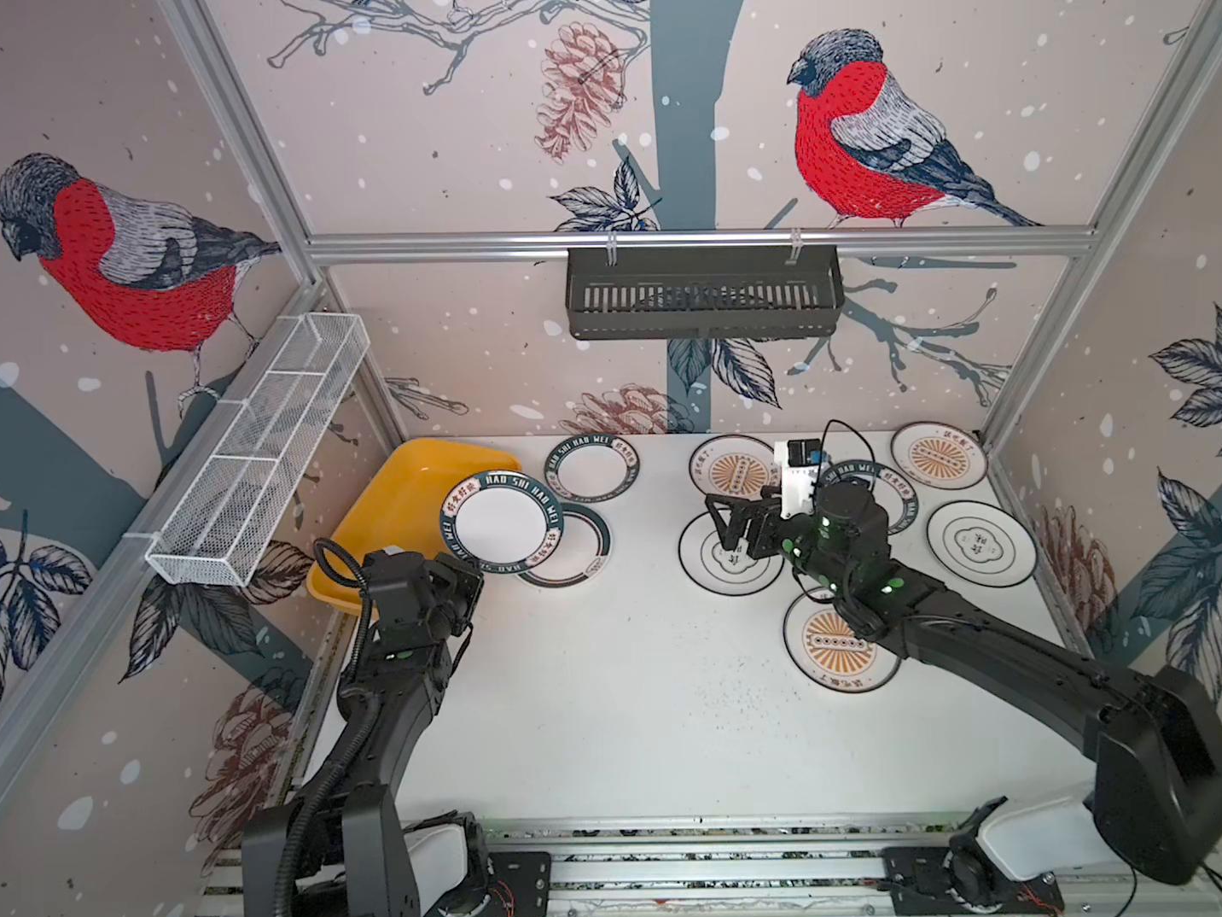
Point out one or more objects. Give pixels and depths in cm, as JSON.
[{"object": "orange sunburst plate corner", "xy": [936, 456], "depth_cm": 118.9}, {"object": "aluminium frame post", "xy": [262, 157], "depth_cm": 82.7}, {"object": "black hanging basket", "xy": [708, 292], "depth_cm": 107.0}, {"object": "horizontal aluminium frame bar", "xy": [324, 247], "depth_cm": 94.2}, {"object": "white wire basket", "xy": [226, 522], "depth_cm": 71.6}]
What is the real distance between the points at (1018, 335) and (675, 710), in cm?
86.5
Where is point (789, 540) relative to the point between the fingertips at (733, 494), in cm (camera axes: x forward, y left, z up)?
-10.3, -5.2, -5.1
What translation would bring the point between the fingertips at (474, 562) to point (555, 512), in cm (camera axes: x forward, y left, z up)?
7.7, -10.1, 6.8
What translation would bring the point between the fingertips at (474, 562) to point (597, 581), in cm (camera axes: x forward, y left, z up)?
13.4, -16.0, -4.7
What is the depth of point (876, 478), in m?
1.16
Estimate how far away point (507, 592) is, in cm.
101.5
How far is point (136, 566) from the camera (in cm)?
62.0
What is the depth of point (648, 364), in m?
1.14
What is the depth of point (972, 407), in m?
1.21
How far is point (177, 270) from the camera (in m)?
0.73
